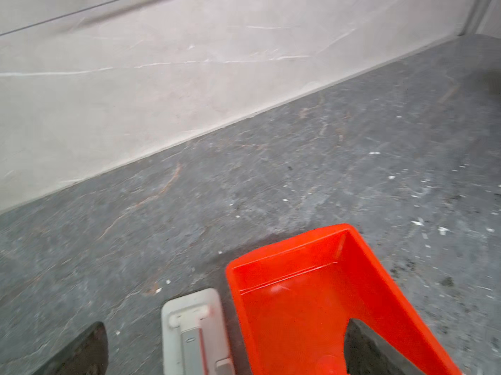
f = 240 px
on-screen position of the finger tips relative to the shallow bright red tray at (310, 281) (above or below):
below
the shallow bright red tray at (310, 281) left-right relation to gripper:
right
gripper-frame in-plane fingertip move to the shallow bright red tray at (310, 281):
9.6 cm right, then 10.2 cm down
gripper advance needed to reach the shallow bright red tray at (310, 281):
13.6 cm
